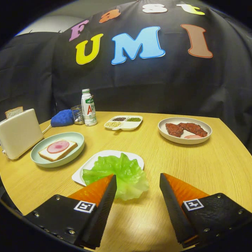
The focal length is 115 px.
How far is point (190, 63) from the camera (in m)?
0.482
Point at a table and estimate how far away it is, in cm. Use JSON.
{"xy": [219, 168], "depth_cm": 21.8}
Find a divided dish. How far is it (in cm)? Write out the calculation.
Location: (124, 123)
Opposite edges: (105, 122), (141, 122)
Apparent size = 141 - 105 = 36 px
Real size: about 16.9 cm
Distance from the camera = focal length * real size / apparent size = 115 * 16.9 / 36 = 54.0 cm
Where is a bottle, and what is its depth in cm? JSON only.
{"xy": [88, 108], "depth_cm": 50.3}
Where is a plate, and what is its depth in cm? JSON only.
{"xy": [75, 138], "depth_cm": 37.2}
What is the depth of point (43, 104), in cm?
88.7
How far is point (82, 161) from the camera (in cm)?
27.5
